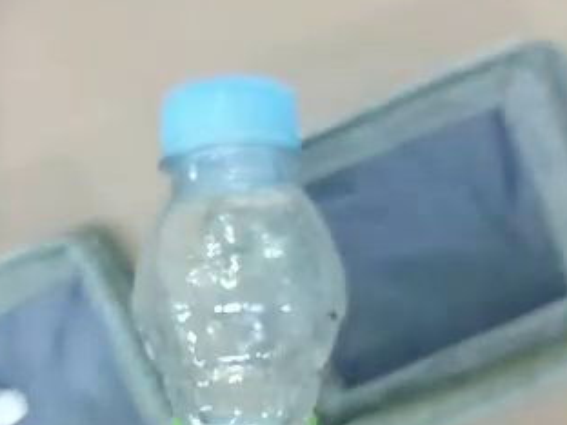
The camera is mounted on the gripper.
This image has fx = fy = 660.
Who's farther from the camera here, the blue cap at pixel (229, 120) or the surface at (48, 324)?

The surface at (48, 324) sits farther back.

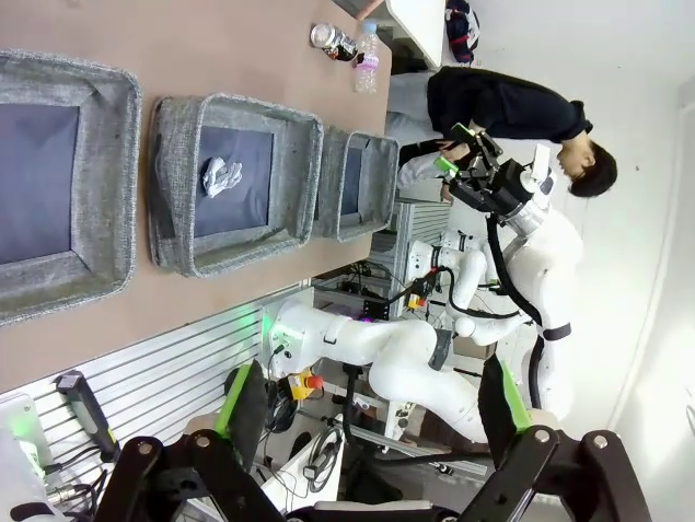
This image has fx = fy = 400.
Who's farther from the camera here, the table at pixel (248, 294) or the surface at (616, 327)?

The surface at (616, 327) sits farther back.

